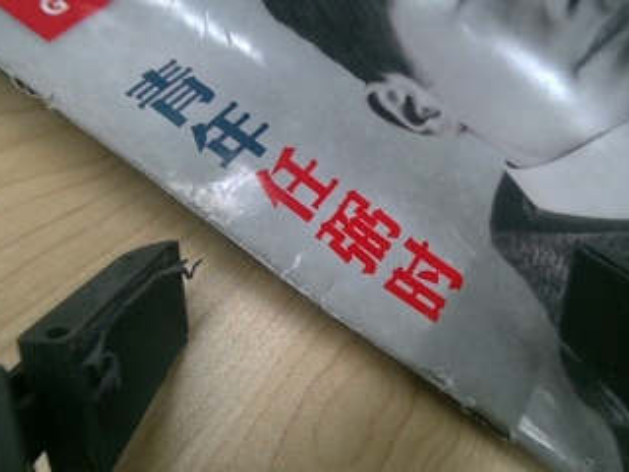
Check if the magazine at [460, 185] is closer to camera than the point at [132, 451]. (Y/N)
N
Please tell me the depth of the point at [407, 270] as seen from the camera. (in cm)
around 9.4 cm
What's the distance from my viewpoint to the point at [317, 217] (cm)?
around 10.5 cm
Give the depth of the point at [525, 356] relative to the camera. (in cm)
around 8.9 cm
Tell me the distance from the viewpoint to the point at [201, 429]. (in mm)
around 90 mm
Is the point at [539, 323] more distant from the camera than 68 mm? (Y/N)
Y
